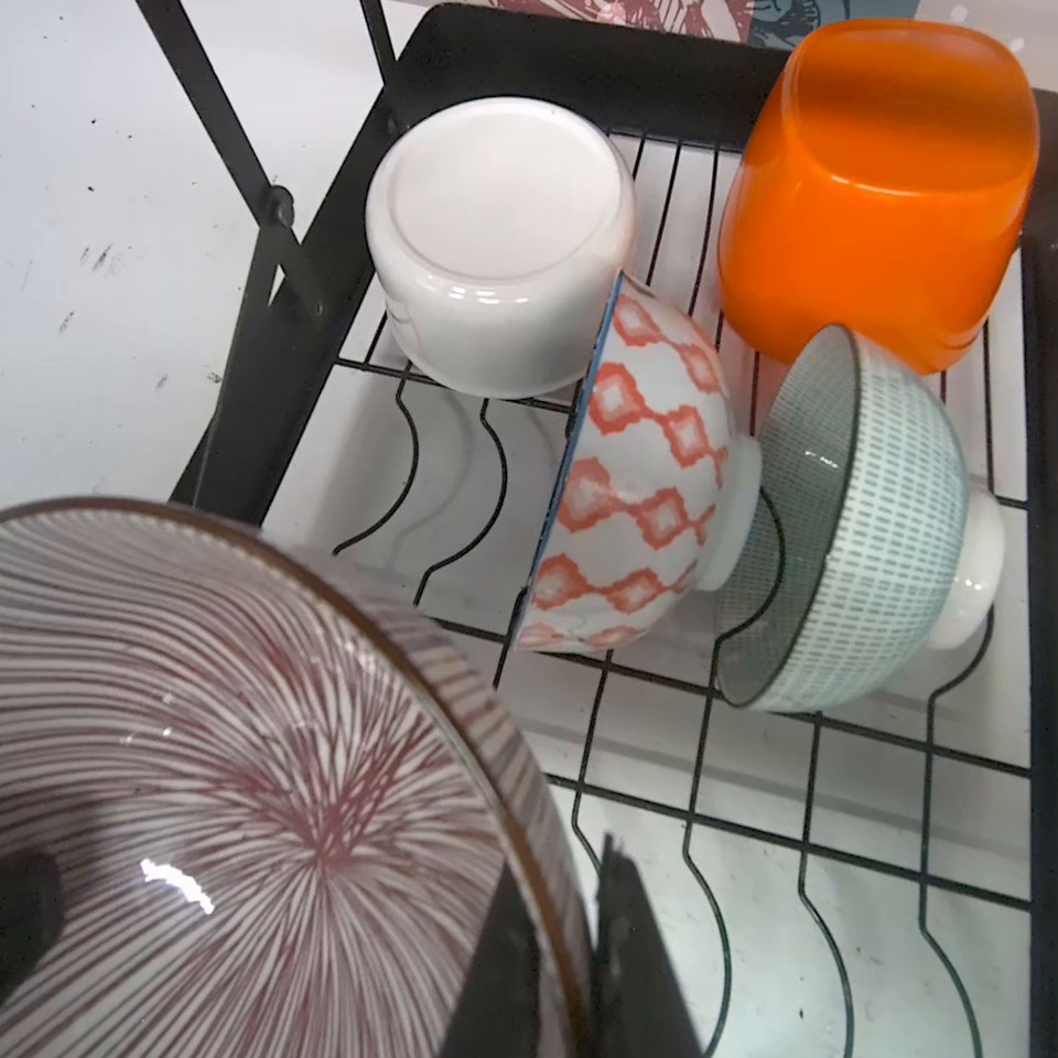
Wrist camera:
Do you know how wide the white bowl at <503, 185> is?
=> 93 millimetres
Which of the two, the red-patterned bowl at <657, 470> or the orange bowl at <877, 203>, is further from the camera?
=> the orange bowl
